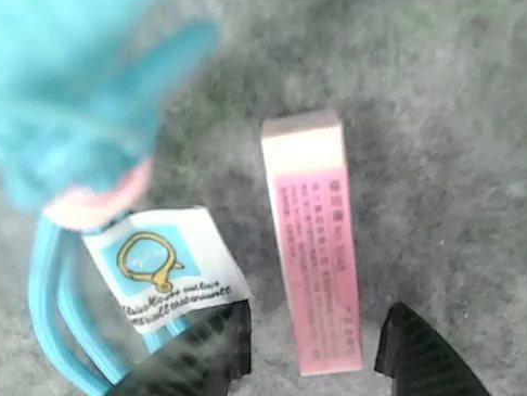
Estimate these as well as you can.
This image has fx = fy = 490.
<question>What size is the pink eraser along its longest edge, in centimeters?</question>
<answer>6</answer>
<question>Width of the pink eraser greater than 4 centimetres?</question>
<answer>no</answer>
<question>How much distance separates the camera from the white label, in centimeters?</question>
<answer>11</answer>
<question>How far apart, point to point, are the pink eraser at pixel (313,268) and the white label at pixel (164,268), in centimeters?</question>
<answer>4</answer>
